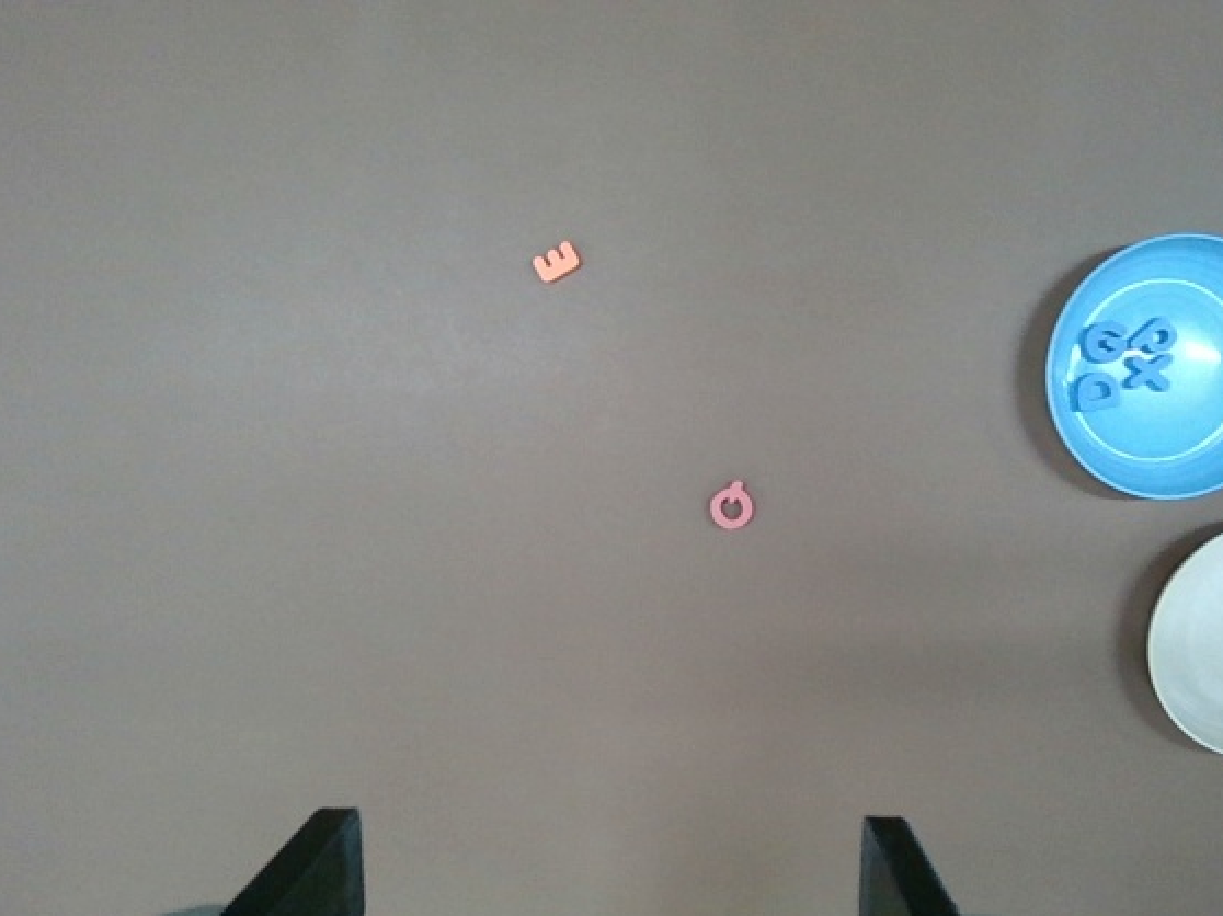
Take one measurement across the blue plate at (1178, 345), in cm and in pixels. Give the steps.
Real span ~ 19.8 cm
Edges: (1176, 235), (1176, 498)
Span in pixels = 498 - 235 = 263 px
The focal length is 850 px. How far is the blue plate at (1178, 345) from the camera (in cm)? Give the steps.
Distance = focal length * real span / span in pixels = 850 * 19.8 / 263 = 64.0 cm
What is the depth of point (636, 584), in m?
0.692
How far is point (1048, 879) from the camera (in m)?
0.722
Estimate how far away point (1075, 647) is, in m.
0.694
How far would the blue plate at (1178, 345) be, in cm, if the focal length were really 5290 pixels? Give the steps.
Distance = focal length * real span / span in pixels = 5290 * 19.8 / 263 = 398.3 cm
